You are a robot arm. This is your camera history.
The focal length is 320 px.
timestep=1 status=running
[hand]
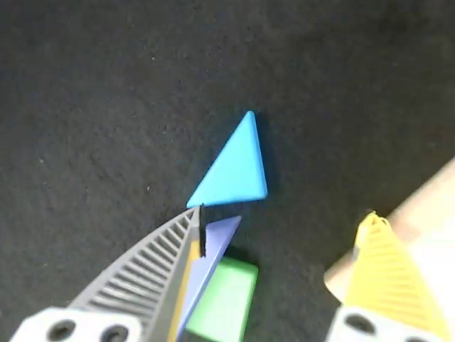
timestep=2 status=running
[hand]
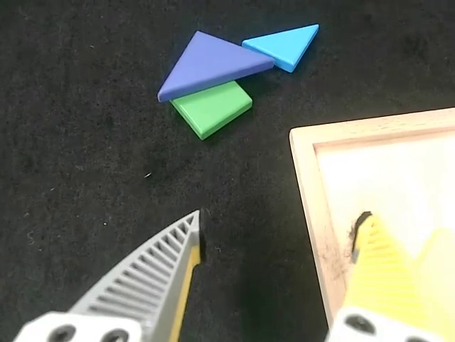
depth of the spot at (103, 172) approx. 17.2 cm
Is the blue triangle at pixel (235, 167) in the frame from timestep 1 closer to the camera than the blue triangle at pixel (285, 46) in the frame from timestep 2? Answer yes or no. yes
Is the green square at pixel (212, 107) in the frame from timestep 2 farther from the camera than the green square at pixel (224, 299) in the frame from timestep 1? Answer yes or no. yes
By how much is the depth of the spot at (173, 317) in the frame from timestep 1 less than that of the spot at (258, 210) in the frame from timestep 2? 7.5 cm
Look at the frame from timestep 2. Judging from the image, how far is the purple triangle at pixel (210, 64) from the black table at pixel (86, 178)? approx. 8.9 cm
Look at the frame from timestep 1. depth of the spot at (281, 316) approx. 13.2 cm
